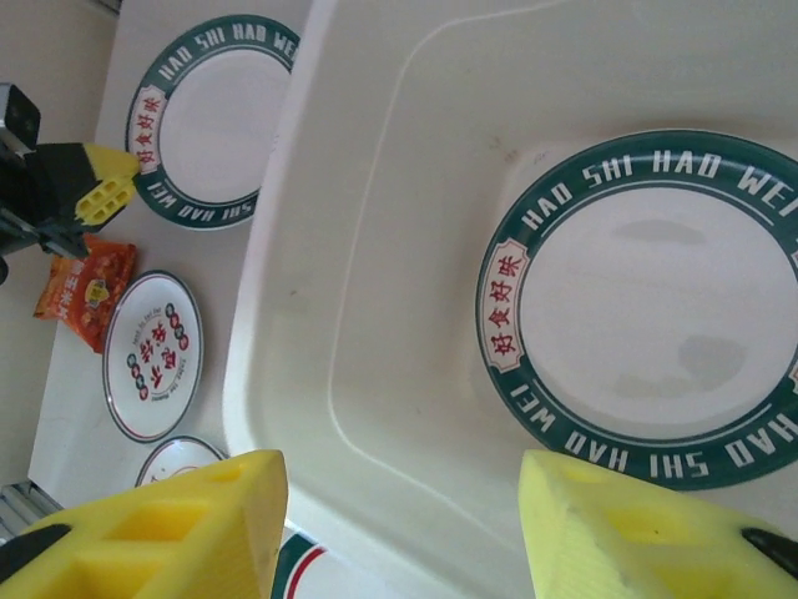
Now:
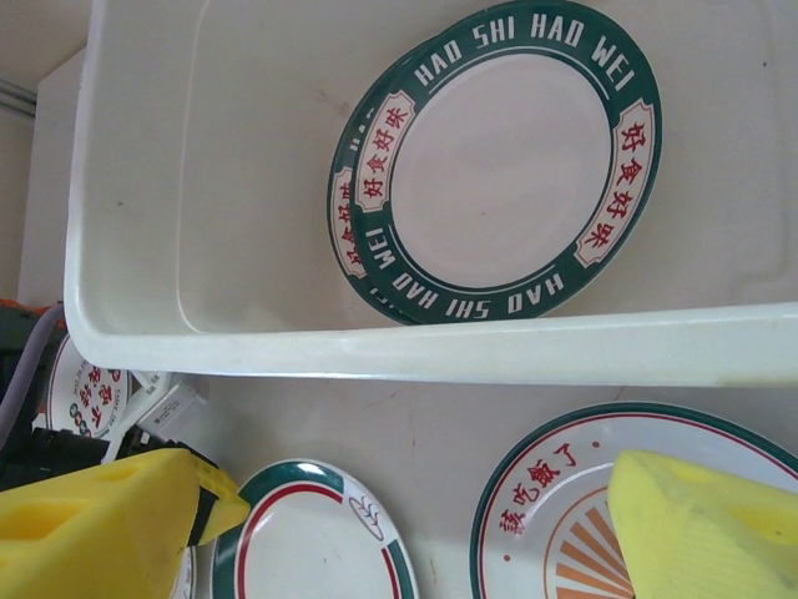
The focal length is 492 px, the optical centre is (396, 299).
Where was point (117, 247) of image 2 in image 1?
[284, 344]
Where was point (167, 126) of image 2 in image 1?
[350, 195]
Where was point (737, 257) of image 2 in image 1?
out of view
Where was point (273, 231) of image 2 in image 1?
[420, 303]
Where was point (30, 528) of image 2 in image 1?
on the gripper
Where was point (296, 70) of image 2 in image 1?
[481, 118]
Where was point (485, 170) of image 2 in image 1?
[675, 298]
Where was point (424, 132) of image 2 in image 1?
[612, 231]
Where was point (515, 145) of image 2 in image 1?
[721, 284]
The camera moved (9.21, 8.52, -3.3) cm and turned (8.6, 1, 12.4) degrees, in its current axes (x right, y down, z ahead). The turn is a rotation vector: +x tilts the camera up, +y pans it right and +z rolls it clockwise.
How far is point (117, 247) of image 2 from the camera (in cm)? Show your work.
In image 1: (284, 344)
Lens distortion: small
Corrected for the turn = (284, 344) rotated by (-8.6, -1, -12.4) degrees = (292, 445)
Parallax in y = 445 - 247 = 198 px
Pixels from centre = 445 - 299 = 146 px
Depth = (focal length · move down - pixels from centre · move ahead) / parallax = (492 · 8.52 - 146 · (-3.3)) / 198 = (4191.84 - (-481.8)) / 198 = 4673.64 / 198 = 23.6 cm
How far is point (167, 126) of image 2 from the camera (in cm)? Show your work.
In image 1: (350, 195)
Lens distortion: small
Corrected for the turn = (350, 195) rotated by (-8.6, -1, -12.4) degrees = (329, 283)
Parallax in x = 329 - 167 = 162 px
Pixels from centre = 329 - 396 = -67 px
Depth = (focal length · move right - pixels from centre · move ahead) / parallax = (492 · 9.21 - (-67) · (-3.3)) / 162 = (4531.32 - 221.1) / 162 = 4310.22 / 162 = 26.6 cm
